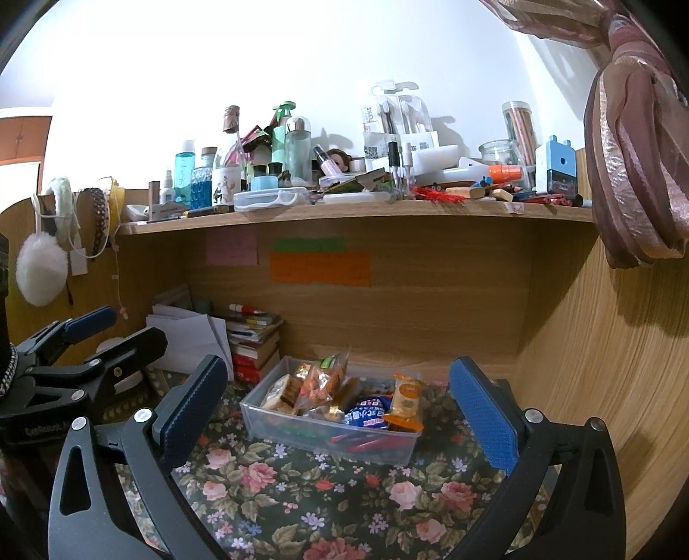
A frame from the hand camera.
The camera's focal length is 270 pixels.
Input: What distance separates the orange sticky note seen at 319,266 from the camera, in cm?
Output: 52.2 cm
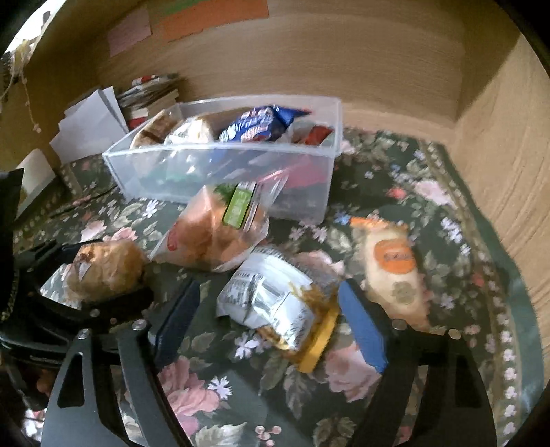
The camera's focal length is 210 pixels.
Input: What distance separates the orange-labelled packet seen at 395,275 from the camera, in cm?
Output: 11.2 cm
